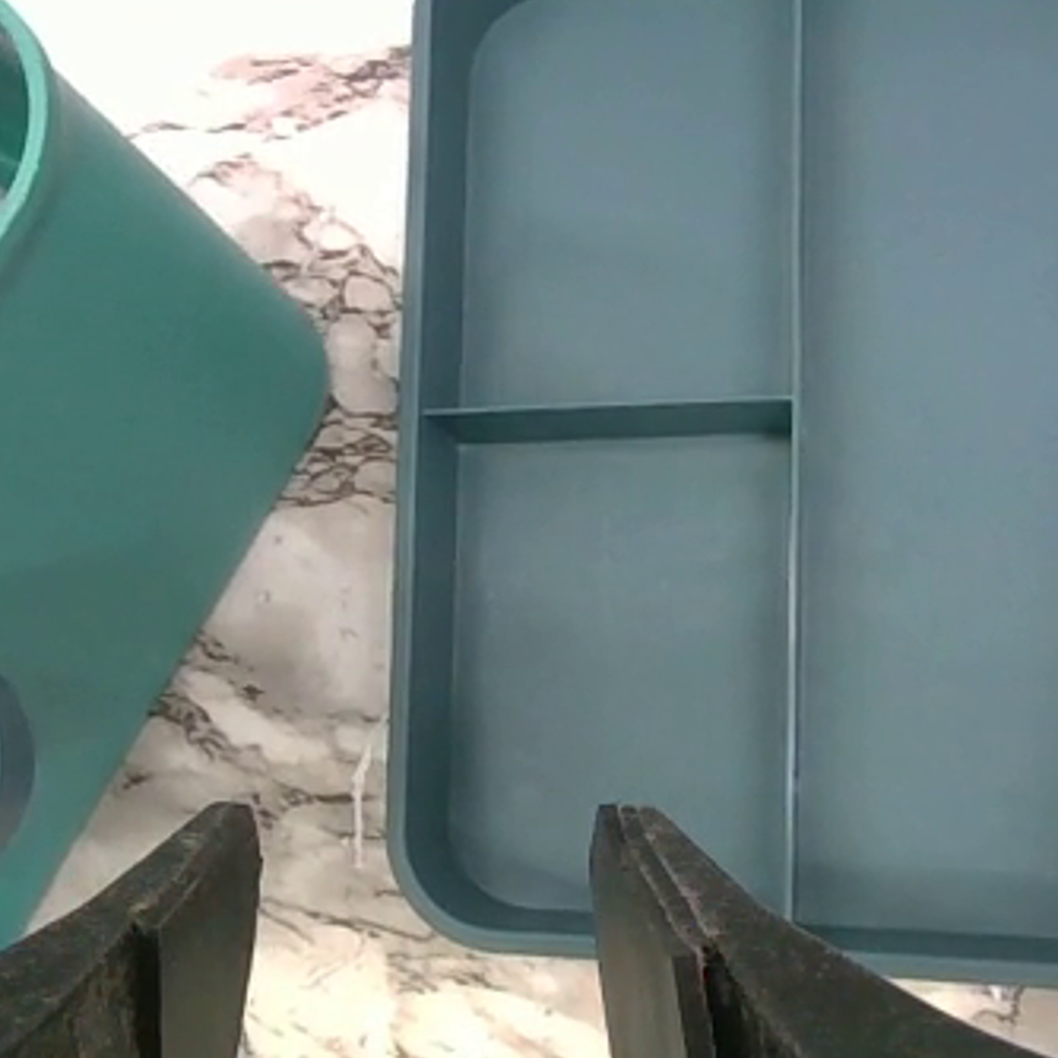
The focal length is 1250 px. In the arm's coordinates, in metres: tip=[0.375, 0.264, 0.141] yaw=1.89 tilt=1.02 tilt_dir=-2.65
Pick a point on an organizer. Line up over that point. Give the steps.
Organizer: pixel (831, 533)
Going straight down, the gripper lands at: (594, 824)
Error right in the image ≈ 0.051 m
Error up in the image ≈ 0.059 m
Image right, in the arm's axes = (cos(yaw), sin(yaw)) = (cos(1.89), sin(1.89)) = (-0.314, 0.949)
Image up, in the arm's axes = (-sin(yaw), cos(yaw)) = (-0.949, -0.314)
Move = error right × image right + error up × image up = 0.051 × (-0.314, 0.949) + 0.059 × (-0.949, -0.314) = (-0.072, 0.030) m
New position = tip + move = (0.375, 0.264) + (-0.072, 0.030) = (0.303, 0.294) m
Distance to move = √((-0.072)² + 0.030²) = 0.078 m
Lined up already (within 0.02 m)? 0.078 ≥ 0.02, so no
